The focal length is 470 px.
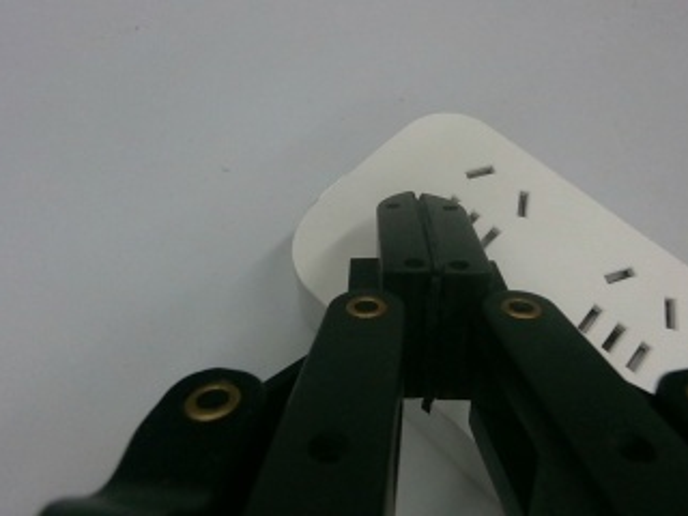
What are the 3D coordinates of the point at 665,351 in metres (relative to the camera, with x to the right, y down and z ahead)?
(0.072, 0.021, 0.097)

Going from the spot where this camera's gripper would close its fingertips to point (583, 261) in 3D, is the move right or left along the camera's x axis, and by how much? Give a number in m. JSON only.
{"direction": "right", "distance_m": 0.043}

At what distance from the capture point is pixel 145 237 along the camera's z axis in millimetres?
149

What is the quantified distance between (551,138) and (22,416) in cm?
18.1

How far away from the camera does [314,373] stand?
0.063 metres

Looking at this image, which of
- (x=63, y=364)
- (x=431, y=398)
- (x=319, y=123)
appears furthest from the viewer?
(x=319, y=123)

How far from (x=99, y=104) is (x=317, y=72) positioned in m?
0.079

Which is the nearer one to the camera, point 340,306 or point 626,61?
point 340,306

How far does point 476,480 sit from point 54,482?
10.4 centimetres

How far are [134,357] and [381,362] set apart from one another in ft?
0.308

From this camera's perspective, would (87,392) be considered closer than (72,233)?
Yes

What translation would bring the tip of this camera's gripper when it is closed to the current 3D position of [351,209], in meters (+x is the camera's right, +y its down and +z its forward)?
(-0.012, -0.007, 0.008)

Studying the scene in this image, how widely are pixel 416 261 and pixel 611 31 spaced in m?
0.171

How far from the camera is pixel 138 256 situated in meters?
0.146

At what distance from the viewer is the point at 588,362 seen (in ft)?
0.200

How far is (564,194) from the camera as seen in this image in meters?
0.115

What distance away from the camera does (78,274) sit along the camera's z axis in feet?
0.476

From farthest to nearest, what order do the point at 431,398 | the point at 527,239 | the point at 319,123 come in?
1. the point at 319,123
2. the point at 527,239
3. the point at 431,398

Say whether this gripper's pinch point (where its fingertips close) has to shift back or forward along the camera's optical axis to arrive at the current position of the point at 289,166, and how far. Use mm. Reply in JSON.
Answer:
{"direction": "forward", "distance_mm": 53}

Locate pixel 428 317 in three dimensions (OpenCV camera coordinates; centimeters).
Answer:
(1.5, 1.0, 8.1)

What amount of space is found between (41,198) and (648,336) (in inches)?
7.02

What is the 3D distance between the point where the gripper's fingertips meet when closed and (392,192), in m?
0.016

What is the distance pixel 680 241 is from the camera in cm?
14.2

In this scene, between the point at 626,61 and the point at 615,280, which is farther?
the point at 626,61

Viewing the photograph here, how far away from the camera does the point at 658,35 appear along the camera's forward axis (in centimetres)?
18.2

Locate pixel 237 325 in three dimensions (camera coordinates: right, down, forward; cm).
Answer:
(-3.0, 1.9, 13.6)

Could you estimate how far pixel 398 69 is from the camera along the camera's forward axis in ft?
0.582
